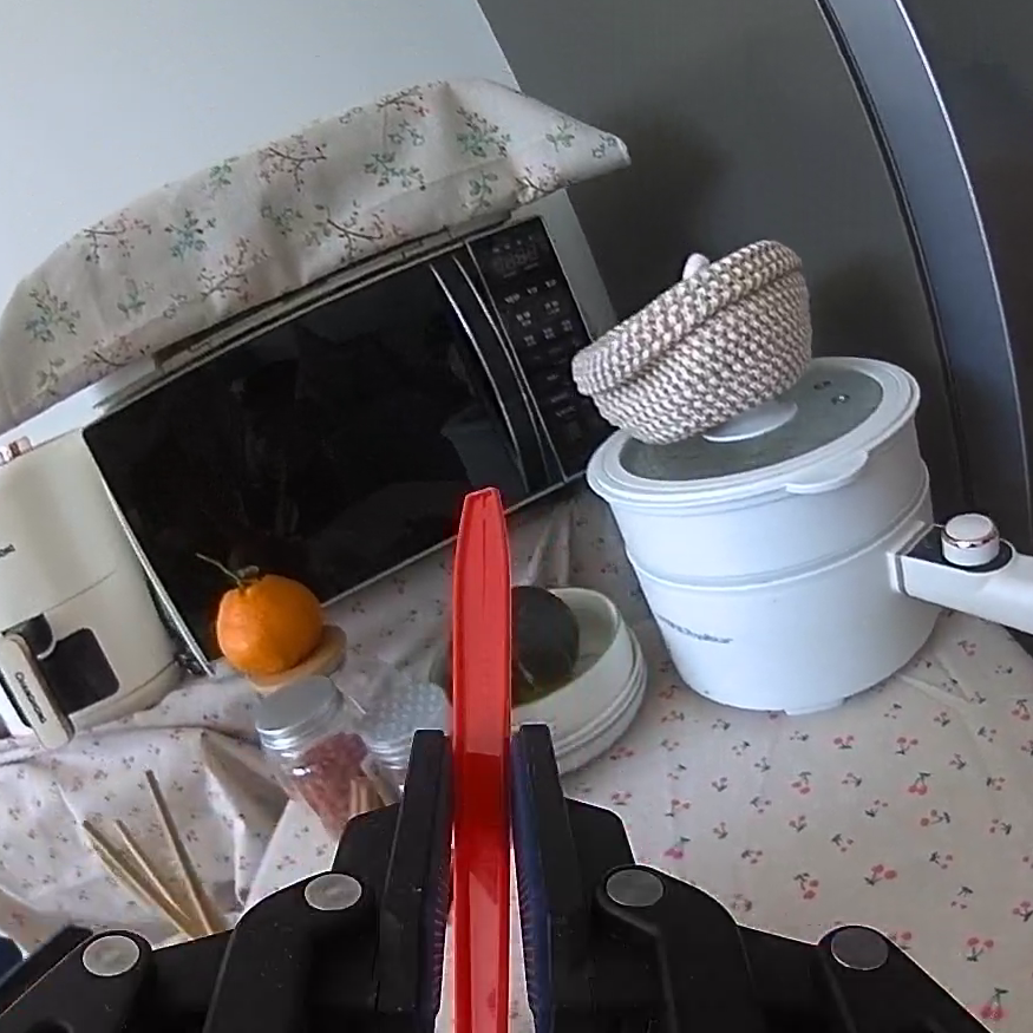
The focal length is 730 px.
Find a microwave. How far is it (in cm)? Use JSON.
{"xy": [319, 435], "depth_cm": 60.0}
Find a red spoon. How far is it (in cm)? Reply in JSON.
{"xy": [477, 723], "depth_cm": 11.5}
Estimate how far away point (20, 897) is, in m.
0.603
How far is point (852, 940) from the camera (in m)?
0.064
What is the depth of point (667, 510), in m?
0.411
